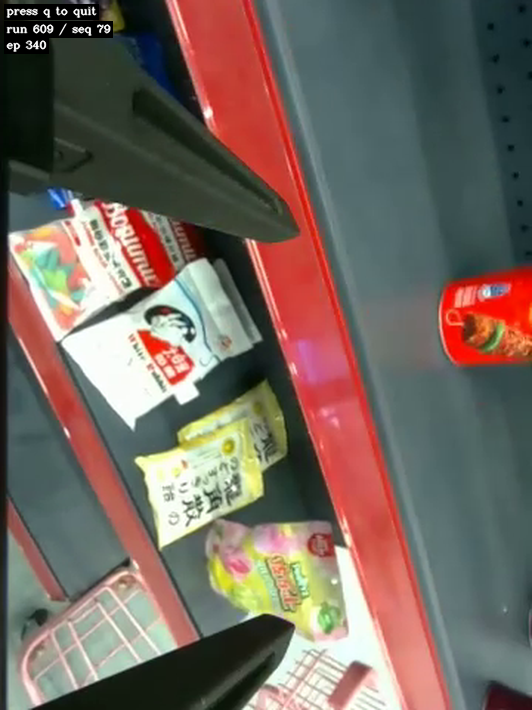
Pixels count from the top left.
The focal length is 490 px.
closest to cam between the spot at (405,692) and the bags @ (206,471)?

the spot at (405,692)

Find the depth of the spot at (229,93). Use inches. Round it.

Approximately 10 in.

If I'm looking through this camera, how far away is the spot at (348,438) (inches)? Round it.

The spot at (348,438) sits about 12 in away.

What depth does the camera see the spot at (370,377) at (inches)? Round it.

I'd estimate 11 in.

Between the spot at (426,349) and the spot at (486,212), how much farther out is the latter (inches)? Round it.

About 4 in further away.

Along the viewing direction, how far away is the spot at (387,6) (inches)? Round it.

The spot at (387,6) sits about 13 in away.

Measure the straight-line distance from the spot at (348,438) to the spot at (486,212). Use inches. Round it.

Around 11 in.

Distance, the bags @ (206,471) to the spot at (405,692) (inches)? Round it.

Around 15 in.

